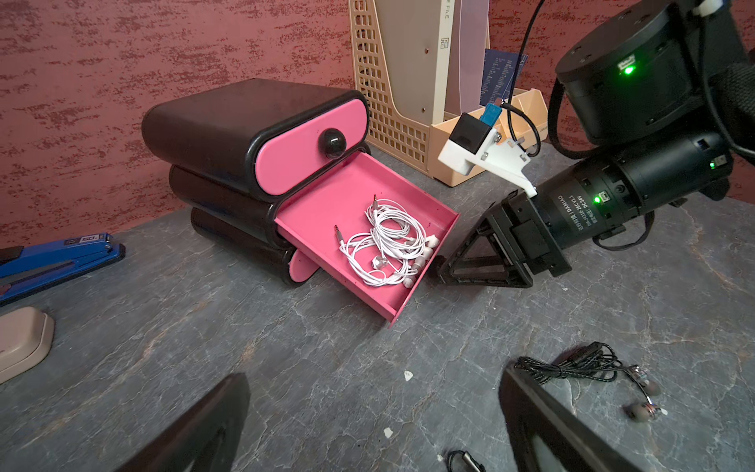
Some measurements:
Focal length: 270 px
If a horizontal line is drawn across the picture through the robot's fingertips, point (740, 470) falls below it.
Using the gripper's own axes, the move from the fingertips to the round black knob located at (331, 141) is 4 centimetres left, 4 centimetres up and 23 centimetres forward.
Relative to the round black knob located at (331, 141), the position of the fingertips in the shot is lower.
